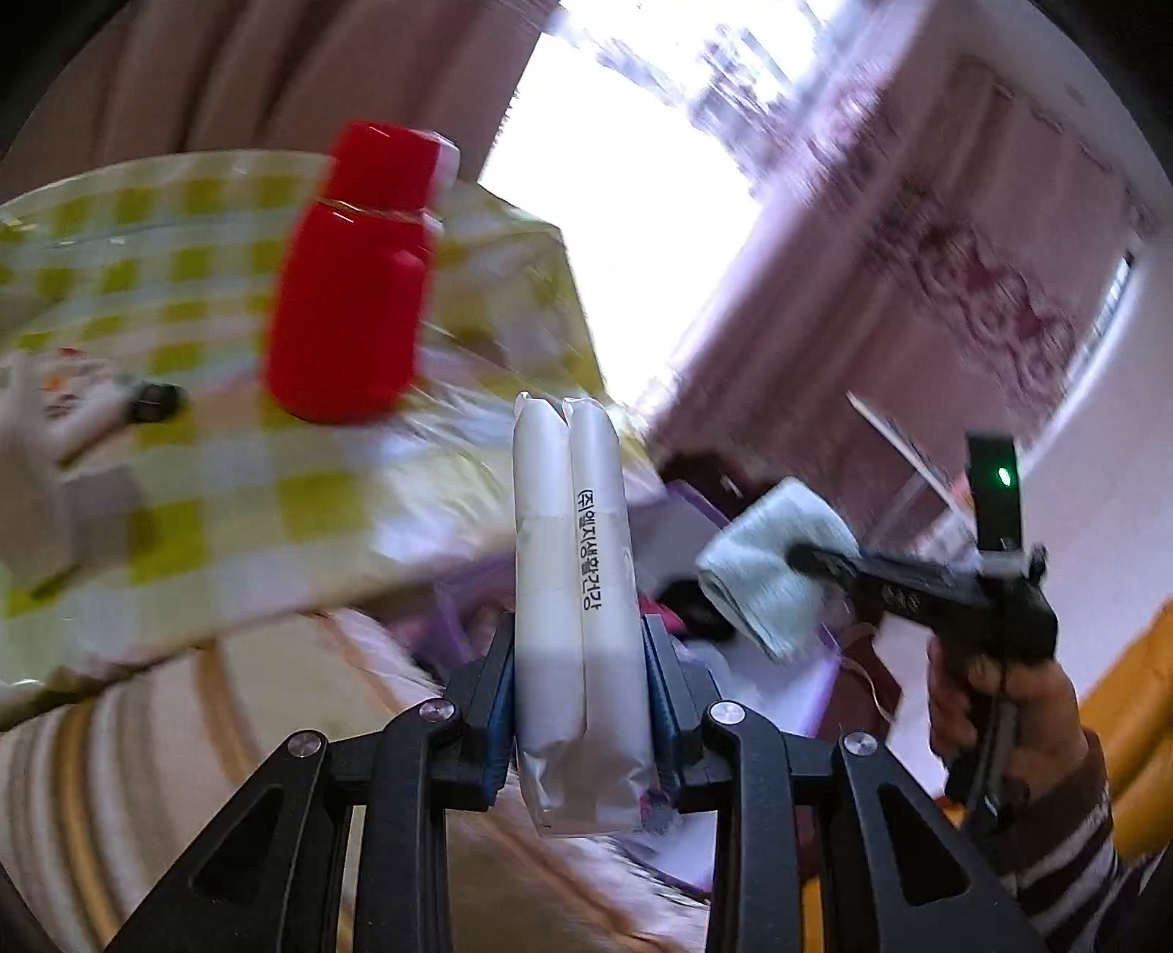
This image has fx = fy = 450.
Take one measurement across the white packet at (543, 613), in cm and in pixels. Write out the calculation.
True size ≈ 1.6 cm
Edges: (515, 613), (579, 613)
Apparent size = 579 - 515 = 64 px
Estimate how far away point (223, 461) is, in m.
0.245
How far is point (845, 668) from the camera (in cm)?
144.0
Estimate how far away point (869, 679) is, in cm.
145.5
